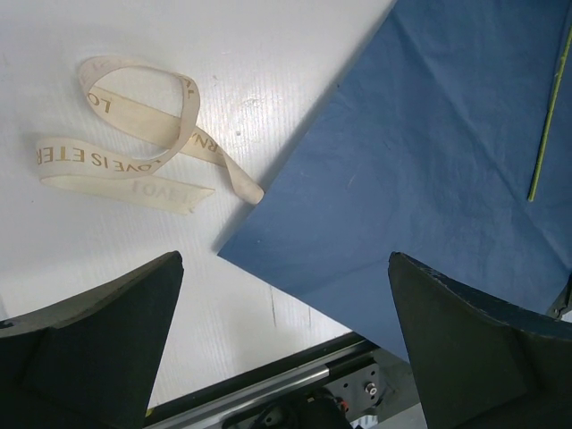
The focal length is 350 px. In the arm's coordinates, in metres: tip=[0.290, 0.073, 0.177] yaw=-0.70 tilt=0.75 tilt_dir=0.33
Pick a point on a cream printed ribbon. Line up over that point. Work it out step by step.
Cream printed ribbon: pixel (72, 164)
Where the gripper would land: (203, 195)
Offset right in the picture ~ -0.086 m
Offset up in the picture ~ 0.034 m
Picture right, in the arm's axes = (cos(yaw), sin(yaw)) = (cos(-0.70), sin(-0.70)) = (0.765, -0.644)
Picture up, in the arm's axes = (-sin(yaw), cos(yaw)) = (0.644, 0.765)
Move = offset right * picture right + offset up * picture up = -0.086 * (0.765, -0.644) + 0.034 * (0.644, 0.765) = (-0.044, 0.081) m
Goal = tip + move = (0.290, 0.073) + (-0.044, 0.081) = (0.246, 0.154) m
Distance to move = sqrt((-0.044)**2 + 0.081**2) = 0.092 m
Already lined up (within 0.02 m)? 0.092 >= 0.02, so no
